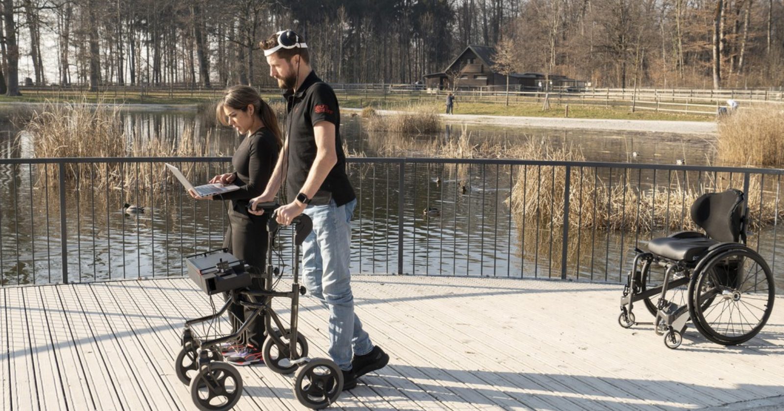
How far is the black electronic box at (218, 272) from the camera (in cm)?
360.9
